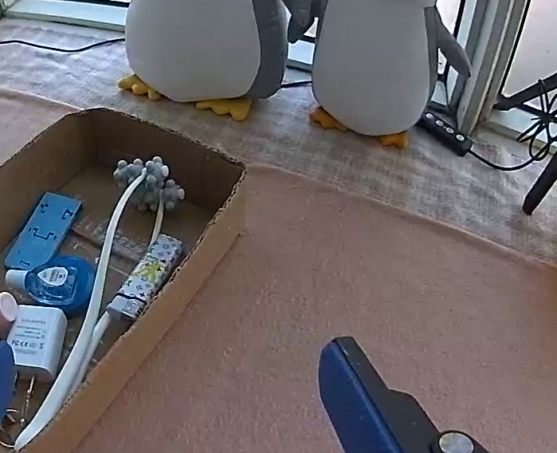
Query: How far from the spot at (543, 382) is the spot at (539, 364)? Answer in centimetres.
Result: 1.5 cm
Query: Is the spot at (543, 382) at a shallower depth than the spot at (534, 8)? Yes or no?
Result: Yes
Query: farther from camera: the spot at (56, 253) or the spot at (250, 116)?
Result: The spot at (250, 116)
